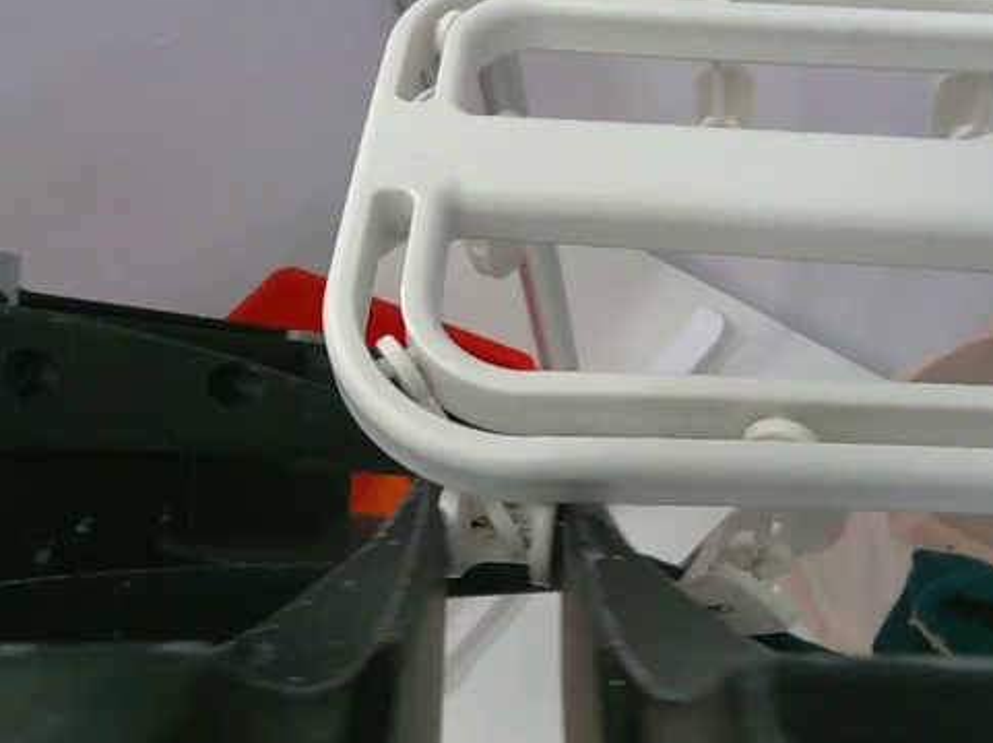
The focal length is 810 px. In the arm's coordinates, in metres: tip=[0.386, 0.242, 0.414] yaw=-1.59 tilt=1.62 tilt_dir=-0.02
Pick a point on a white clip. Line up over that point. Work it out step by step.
White clip: at (482, 529)
Where the gripper would land: (506, 496)
Error right in the picture ~ -0.005 m
Error up in the picture ~ -0.007 m
Picture right, in the arm's axes = (cos(yaw), sin(yaw)) = (cos(-1.59), sin(-1.59)) = (-0.019, -1.000)
Picture up, in the arm's axes = (-sin(yaw), cos(yaw)) = (1.000, -0.019)
Move = error right * picture right + error up * picture up = -0.005 * (-0.019, -1.000) + (-0.007) * (1.000, -0.019) = (-0.007, 0.005) m
New position = tip + move = (0.386, 0.242) + (-0.007, 0.005) = (0.379, 0.247) m
Distance to move = sqrt((-0.007)**2 + 0.005**2) = 0.009 m
Lined up to begin with (within 0.02 m)? 0.009 < 0.02, so yes
